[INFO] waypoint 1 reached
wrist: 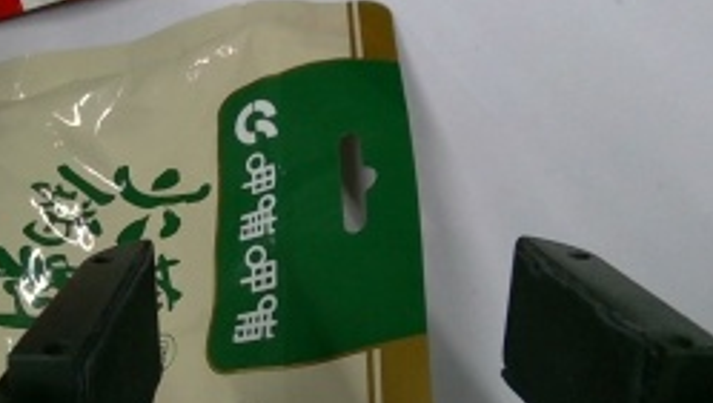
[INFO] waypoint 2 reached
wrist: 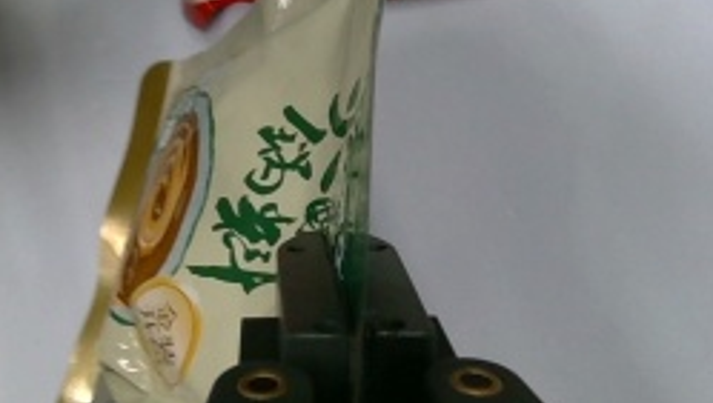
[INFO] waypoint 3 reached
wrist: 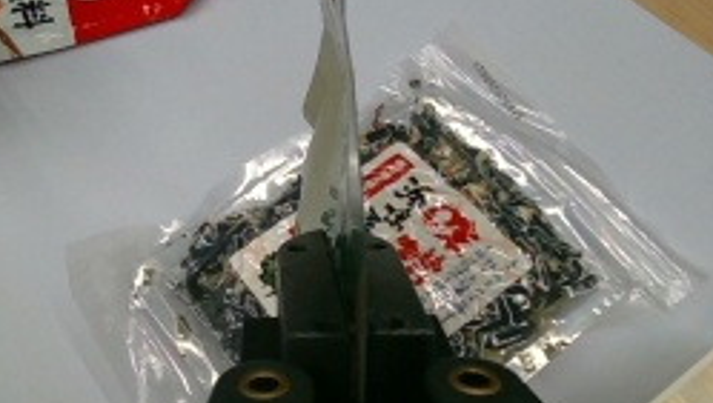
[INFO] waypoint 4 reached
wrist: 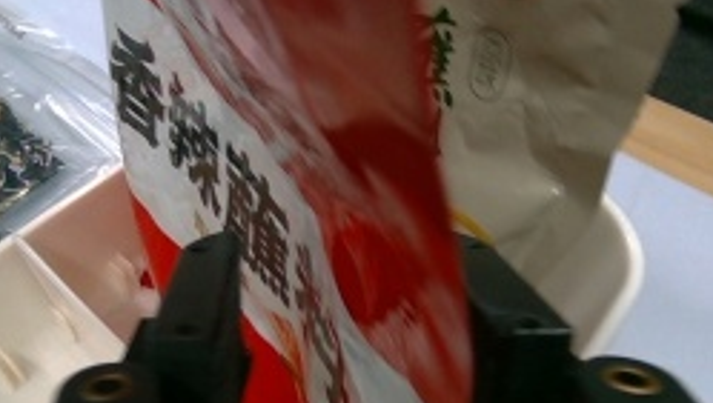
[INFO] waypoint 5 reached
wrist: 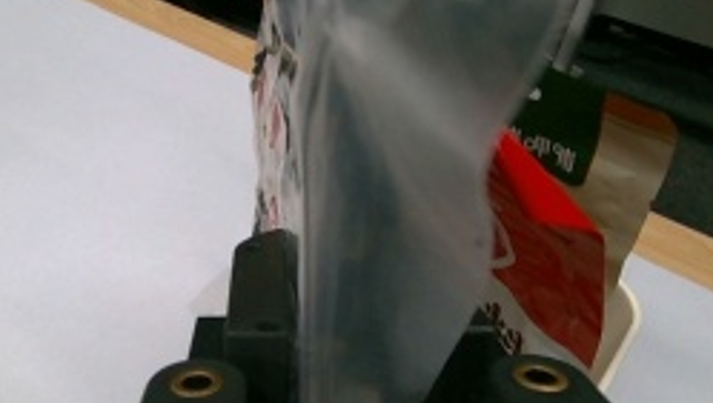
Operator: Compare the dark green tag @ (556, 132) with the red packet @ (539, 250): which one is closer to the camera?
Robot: The red packet.
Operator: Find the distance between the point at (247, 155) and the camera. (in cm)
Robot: About 47.0 centimeters.
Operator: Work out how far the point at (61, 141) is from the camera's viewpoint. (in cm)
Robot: About 45.7 centimeters.
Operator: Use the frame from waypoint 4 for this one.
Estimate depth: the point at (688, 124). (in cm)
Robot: About 35.1 centimeters.
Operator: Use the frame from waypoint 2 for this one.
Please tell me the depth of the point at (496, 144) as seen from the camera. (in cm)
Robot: About 18.6 centimeters.
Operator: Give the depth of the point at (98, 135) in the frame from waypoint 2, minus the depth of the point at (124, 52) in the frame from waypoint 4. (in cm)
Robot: 6.7 centimeters.
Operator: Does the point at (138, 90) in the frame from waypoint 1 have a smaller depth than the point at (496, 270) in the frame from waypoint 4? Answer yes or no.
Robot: No.
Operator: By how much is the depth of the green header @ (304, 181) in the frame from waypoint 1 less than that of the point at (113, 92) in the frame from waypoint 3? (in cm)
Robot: 24.5 centimeters.
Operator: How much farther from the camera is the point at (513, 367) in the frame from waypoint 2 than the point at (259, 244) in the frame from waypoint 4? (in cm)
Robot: 5.2 centimeters.
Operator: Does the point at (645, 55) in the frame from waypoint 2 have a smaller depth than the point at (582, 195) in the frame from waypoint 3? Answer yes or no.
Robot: Yes.
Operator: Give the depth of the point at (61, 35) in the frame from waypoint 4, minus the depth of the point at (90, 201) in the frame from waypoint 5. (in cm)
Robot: -9.9 centimeters.
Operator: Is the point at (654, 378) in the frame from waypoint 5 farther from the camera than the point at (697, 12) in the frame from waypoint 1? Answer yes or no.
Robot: Yes.
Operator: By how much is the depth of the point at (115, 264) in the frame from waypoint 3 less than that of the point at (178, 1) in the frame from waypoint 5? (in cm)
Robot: 134.4 centimeters.
